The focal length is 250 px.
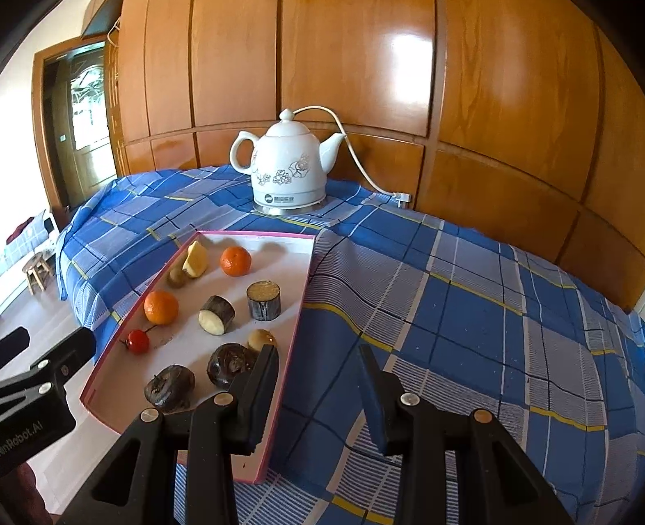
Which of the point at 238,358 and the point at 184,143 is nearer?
the point at 238,358

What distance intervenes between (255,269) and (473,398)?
0.977ft

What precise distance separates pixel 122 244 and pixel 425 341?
0.552 m

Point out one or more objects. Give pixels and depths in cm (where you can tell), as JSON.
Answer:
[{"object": "white floral kettle", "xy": [287, 166], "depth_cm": 41.4}, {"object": "blue checked cloth", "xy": [464, 308], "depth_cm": 28.9}, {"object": "pink-rimmed white tray", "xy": [305, 275]}]

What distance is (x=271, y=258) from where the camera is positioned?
34.6 centimetres

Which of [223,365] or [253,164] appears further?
[253,164]

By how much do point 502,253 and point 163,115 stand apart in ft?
3.954

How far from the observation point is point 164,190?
2.083 feet

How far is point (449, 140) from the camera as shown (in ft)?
1.399

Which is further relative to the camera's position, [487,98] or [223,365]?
[487,98]

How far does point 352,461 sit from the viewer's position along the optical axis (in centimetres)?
14.3

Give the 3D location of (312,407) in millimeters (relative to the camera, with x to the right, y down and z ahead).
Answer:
(-7, 111, 171)

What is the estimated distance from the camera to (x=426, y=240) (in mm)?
416

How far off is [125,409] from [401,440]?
23.9 cm

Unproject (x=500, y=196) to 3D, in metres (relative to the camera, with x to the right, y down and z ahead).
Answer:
(0.377, -0.147, 0.425)

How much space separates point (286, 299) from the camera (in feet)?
0.924

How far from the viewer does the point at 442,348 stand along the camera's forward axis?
239mm

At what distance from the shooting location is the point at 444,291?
31.4cm
